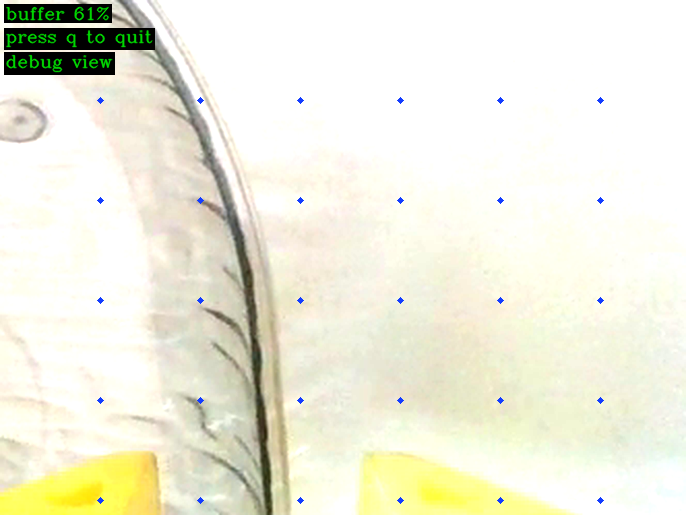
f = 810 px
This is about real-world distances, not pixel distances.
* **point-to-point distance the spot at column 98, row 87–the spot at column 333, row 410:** 0.051 m.
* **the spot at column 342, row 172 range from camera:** 0.096 m.
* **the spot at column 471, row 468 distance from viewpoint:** 0.105 m.
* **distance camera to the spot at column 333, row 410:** 0.106 m.
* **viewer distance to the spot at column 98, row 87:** 0.099 m.
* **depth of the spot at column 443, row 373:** 0.102 m.
